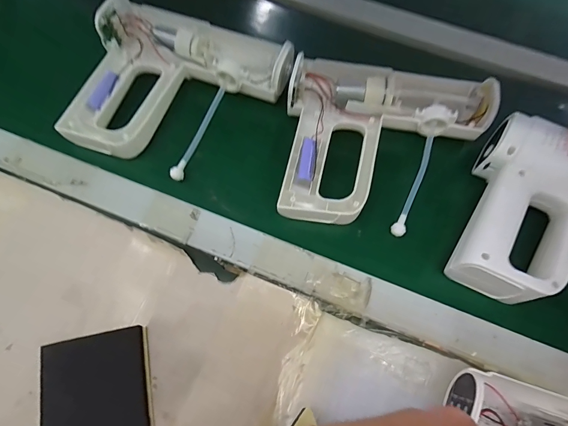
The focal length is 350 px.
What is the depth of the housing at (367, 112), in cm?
36.9
